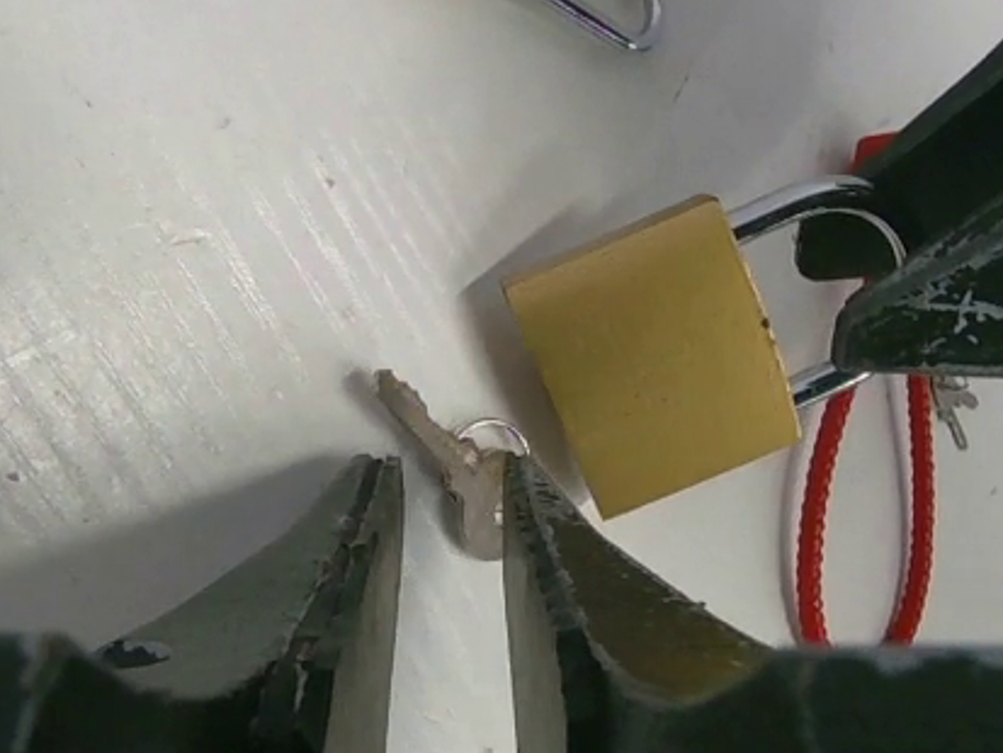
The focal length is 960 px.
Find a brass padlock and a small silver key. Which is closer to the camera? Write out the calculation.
Brass padlock: at (649, 336), depth ≈ 16.2 cm
Small silver key: at (958, 397), depth ≈ 27.6 cm
Comparison: 16.2 < 27.6
Closer: brass padlock
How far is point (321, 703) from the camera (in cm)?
7.5
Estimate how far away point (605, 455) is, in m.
0.168
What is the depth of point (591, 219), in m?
0.189
